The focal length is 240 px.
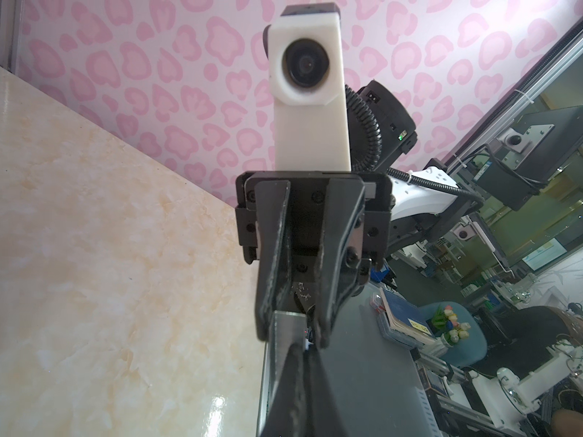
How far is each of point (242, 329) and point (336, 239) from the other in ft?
1.368

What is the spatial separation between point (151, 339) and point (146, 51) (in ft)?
1.891

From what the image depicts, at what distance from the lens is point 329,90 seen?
120 millimetres

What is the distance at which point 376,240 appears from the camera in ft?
0.541

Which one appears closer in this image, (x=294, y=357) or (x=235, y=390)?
(x=294, y=357)

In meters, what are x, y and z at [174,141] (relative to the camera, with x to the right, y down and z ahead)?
(-0.316, -0.196, 0.681)

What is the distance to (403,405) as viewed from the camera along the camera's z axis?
22.76 inches

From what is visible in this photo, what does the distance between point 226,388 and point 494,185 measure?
657 millimetres

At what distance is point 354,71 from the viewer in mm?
577

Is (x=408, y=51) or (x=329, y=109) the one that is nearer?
(x=329, y=109)

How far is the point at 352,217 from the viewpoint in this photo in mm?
120

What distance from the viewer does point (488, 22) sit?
0.511m

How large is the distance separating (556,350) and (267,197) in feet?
3.528

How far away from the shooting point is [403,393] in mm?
606

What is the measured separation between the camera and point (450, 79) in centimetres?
57.2

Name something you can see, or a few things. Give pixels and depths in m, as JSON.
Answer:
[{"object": "staple strip", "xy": [290, 325], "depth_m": 0.090}]

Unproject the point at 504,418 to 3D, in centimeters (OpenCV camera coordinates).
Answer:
(64.8, 56.7, 71.3)

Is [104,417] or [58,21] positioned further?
[58,21]
